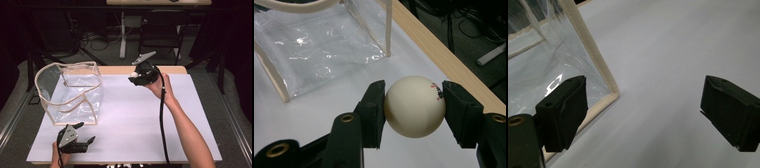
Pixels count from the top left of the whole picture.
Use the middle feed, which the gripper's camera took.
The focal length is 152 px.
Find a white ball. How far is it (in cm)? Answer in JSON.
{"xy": [414, 106], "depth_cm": 8.7}
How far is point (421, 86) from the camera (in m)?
0.093
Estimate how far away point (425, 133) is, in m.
0.090
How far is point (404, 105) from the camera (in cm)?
8.8
